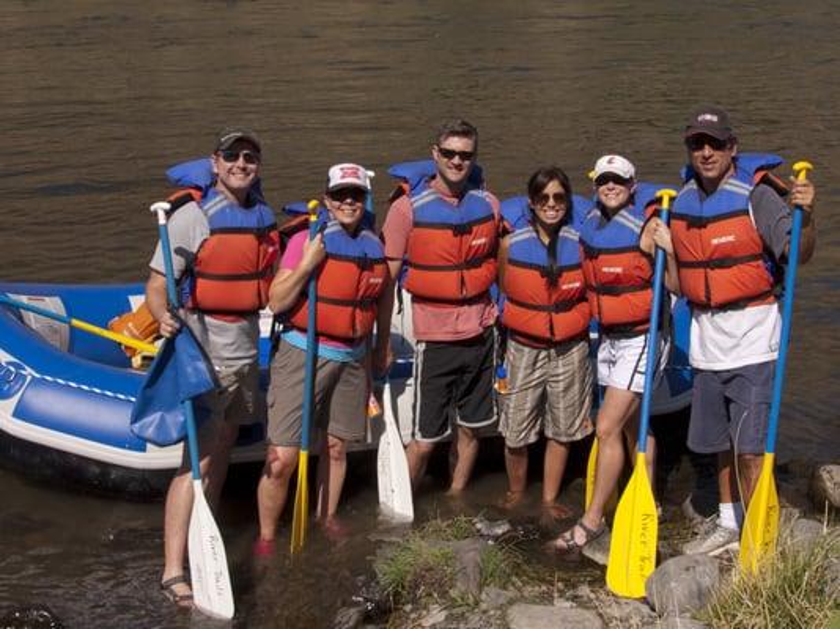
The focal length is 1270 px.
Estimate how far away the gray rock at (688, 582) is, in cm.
443.4
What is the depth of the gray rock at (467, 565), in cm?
471.5
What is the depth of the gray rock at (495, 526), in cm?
544.1
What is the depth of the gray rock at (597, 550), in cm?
509.8
